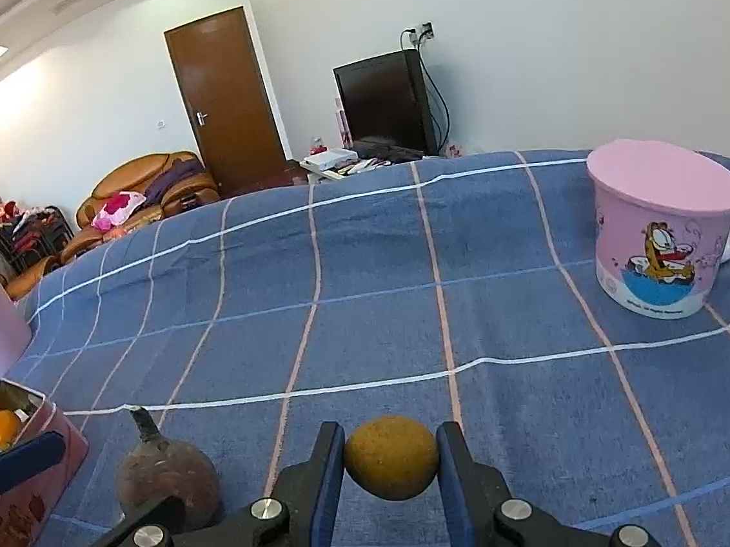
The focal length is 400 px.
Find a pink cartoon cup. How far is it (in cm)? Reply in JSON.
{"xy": [666, 202], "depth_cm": 15.4}
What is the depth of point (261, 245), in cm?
31.8
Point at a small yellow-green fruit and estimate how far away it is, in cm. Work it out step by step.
Pixel: (390, 455)
Edge pixels: (356, 429), (429, 483)
Apparent span = √((429 − 356)² + (483 − 429)²) = 91 px
Real span ≈ 2.6 cm
Depth = focal length × real span ÷ apparent span = 400 × 2.6 ÷ 91 = 11.4 cm
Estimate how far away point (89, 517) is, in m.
0.162
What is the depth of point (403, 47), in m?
1.354
